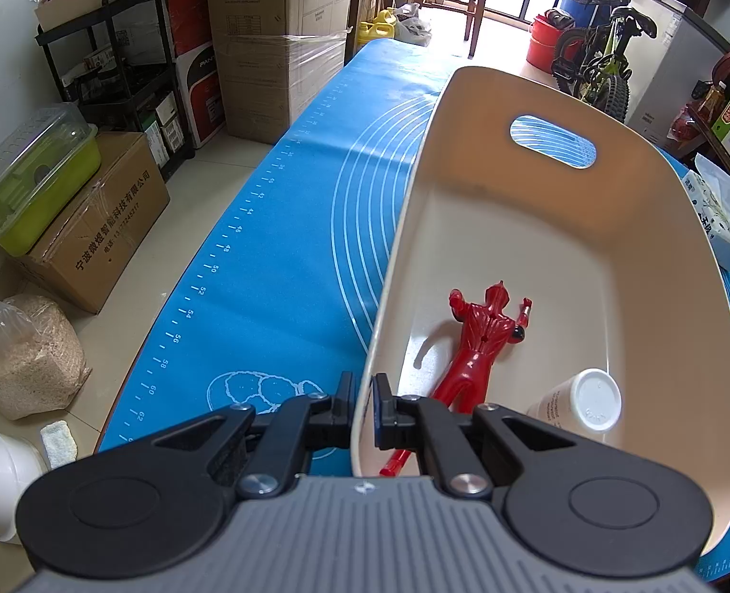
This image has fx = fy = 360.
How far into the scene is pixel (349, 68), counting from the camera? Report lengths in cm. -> That's 43.1 cm.
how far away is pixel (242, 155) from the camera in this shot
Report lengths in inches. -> Around 39.0 in.
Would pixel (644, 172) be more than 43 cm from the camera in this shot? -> no
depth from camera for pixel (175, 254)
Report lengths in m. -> 0.789 m from the camera.
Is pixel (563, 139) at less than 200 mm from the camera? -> no
